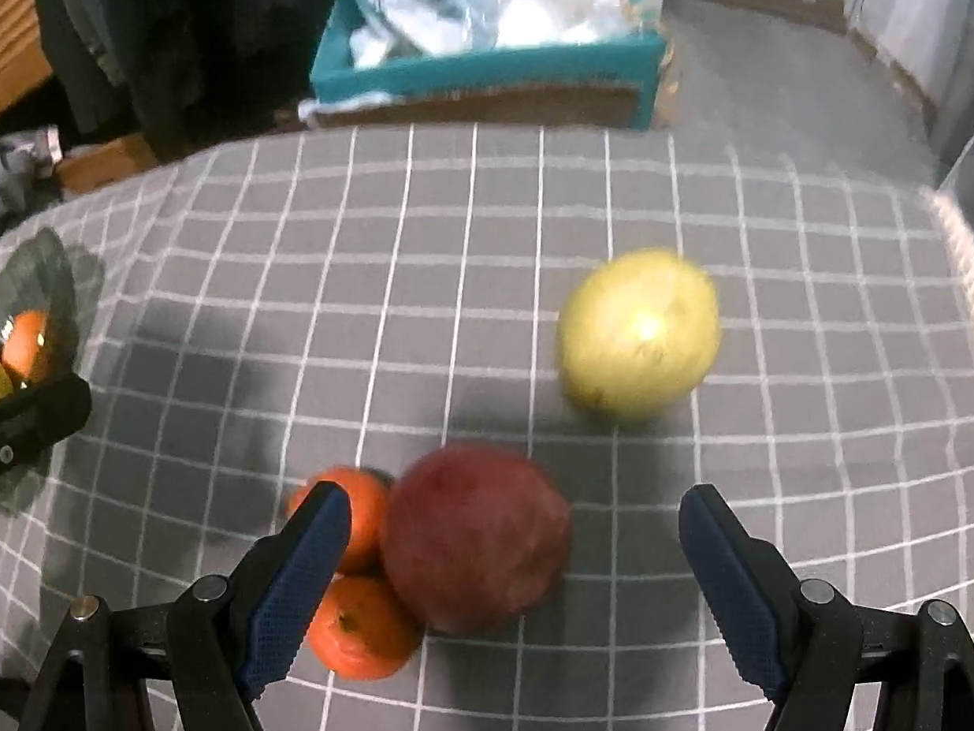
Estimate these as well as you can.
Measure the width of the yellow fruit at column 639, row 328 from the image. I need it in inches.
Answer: 2.7 in
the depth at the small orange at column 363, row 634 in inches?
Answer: I'd estimate 6.0 in.
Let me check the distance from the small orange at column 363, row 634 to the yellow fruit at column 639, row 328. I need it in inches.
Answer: It comes to 6.2 in.
